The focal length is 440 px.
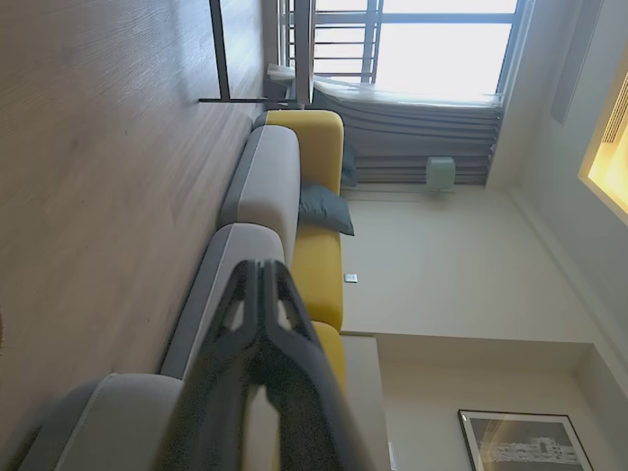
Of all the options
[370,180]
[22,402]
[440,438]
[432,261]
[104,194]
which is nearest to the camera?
[22,402]

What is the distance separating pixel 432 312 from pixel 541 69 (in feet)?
7.47

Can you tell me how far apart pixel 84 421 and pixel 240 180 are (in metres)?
1.71

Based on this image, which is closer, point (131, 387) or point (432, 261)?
point (131, 387)

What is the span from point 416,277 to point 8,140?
2.97 m

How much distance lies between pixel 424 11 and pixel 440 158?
4.243 feet

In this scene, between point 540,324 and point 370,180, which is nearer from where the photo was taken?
point 540,324

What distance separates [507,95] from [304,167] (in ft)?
6.54

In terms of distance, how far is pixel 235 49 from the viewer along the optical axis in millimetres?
2385

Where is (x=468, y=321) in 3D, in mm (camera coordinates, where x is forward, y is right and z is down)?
(3006, 993, 562)

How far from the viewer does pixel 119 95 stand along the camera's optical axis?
103.5 cm

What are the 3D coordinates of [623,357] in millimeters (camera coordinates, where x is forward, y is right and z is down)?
(2874, 1896, 746)

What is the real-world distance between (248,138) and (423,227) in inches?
71.00

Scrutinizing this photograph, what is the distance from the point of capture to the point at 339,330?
2.53 meters

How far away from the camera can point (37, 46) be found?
716mm

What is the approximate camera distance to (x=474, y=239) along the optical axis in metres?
3.78

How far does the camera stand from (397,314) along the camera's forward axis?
298.6 centimetres

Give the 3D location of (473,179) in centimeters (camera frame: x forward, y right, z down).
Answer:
(440.6, 152.7, -54.9)

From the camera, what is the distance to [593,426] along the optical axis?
290.7cm

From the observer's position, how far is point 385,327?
2.88 m

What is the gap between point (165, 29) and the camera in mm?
1328

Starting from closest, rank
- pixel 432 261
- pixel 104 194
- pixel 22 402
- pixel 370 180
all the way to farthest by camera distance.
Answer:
pixel 22 402 < pixel 104 194 < pixel 432 261 < pixel 370 180

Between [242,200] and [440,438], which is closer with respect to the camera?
[242,200]
